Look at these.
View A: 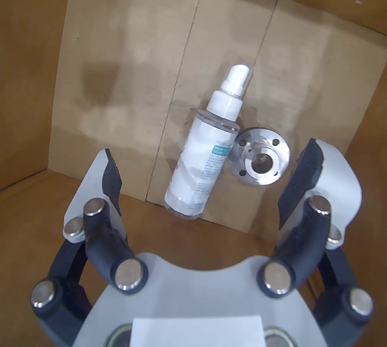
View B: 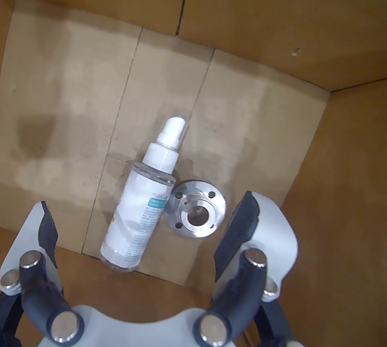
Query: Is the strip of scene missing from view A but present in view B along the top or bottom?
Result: top
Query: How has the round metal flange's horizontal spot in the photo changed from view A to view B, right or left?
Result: left
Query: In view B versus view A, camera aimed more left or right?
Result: right
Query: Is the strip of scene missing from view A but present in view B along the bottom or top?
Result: top
